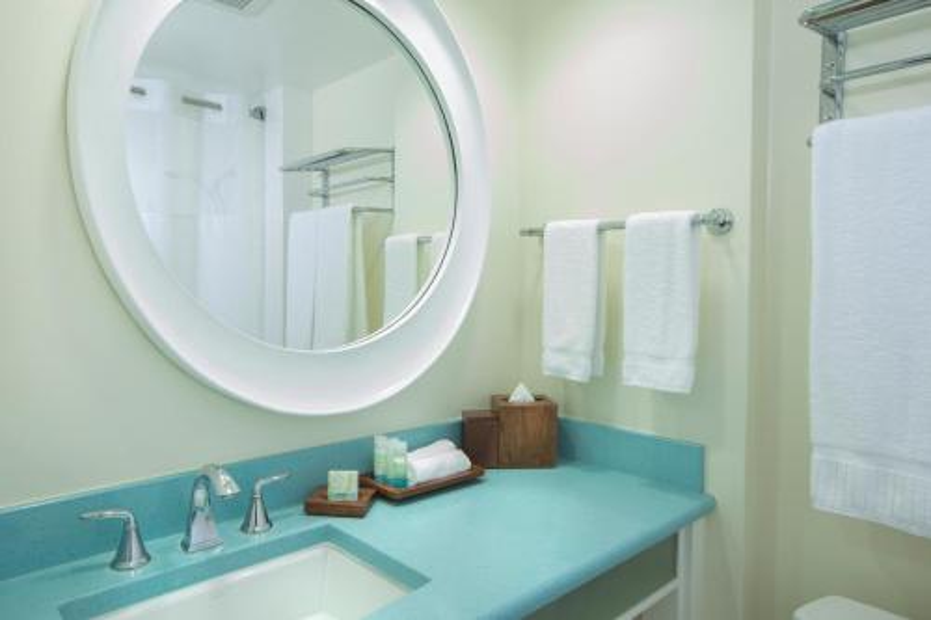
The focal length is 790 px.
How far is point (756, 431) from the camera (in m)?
1.543
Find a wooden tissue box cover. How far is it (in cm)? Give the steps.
Location: (527, 432)
Endpoints: (518, 403), (537, 466)
Apparent size = √((537 − 518)² + (466 − 403)²) = 66 px
Physical size ≈ 14.4 cm
Depth = focal length × physical size ÷ apparent size = 790 × 14.4 ÷ 66 = 172.4 cm
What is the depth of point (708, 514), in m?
1.548
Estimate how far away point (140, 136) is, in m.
1.268
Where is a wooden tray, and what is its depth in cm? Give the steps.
Location: (421, 486)
Endpoints: (360, 492), (483, 475)
Apparent size = √((483 − 360)² + (492 − 475)²) = 124 px
Physical size ≈ 23.2 cm
Depth = focal length × physical size ÷ apparent size = 790 × 23.2 ÷ 124 = 147.8 cm
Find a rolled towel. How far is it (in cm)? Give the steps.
Location: (436, 466)
Endpoints: (408, 473), (468, 458)
Apparent size = √((468 − 408)² + (473 − 458)²) = 62 px
Physical size ≈ 12.1 cm
Depth = focal length × physical size ÷ apparent size = 790 × 12.1 ÷ 62 = 154.2 cm
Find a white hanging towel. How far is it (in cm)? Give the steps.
Location: (661, 300)
Endpoints: (660, 390), (661, 213)
Apparent size = √((661 − 660)² + (390 − 213)²) = 177 px
Physical size ≈ 34.6 cm
Depth = focal length × physical size ÷ apparent size = 790 × 34.6 ÷ 177 = 154.4 cm
